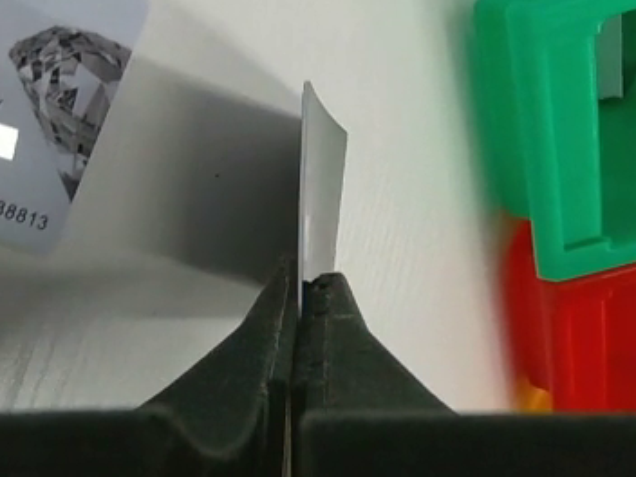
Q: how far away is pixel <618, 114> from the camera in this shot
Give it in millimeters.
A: 343
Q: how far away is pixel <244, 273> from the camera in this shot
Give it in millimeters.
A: 180
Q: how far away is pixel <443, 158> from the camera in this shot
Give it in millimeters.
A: 255
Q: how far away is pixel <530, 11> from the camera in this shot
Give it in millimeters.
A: 216
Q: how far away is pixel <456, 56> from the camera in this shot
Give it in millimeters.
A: 248
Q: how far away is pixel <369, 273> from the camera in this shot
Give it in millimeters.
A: 229
